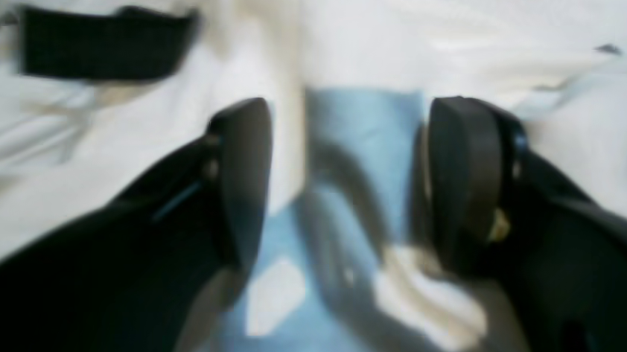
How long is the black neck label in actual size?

6.6 cm

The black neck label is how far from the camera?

16.0 cm

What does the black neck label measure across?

2.6 cm

